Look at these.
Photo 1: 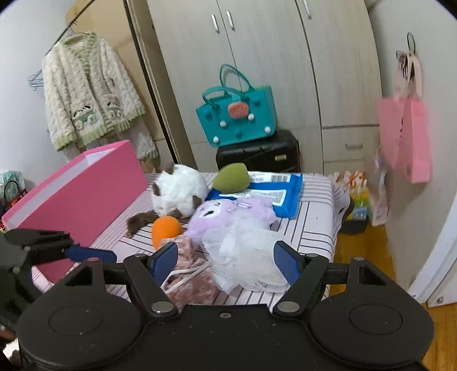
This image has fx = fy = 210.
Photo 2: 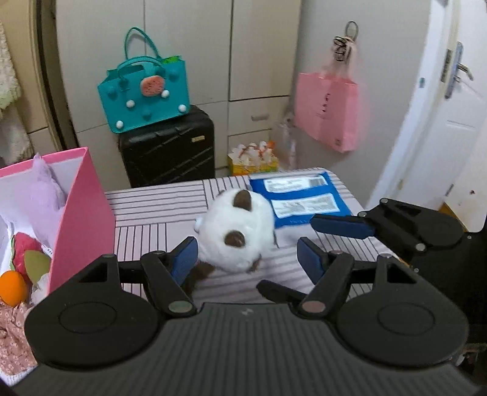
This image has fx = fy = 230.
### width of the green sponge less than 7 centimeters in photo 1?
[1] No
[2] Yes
2

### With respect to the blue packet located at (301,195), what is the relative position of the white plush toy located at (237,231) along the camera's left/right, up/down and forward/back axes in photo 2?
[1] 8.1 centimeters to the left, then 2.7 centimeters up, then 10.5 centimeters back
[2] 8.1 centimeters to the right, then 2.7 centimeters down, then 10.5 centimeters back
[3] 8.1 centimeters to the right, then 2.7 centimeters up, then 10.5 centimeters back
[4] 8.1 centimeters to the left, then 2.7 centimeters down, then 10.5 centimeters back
4

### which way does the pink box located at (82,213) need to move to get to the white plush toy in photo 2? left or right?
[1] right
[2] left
1

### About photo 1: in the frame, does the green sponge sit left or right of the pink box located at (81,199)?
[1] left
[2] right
2

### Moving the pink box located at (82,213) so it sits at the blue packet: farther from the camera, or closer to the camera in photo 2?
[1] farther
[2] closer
1

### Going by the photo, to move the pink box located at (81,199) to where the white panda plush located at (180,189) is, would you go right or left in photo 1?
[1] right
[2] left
1

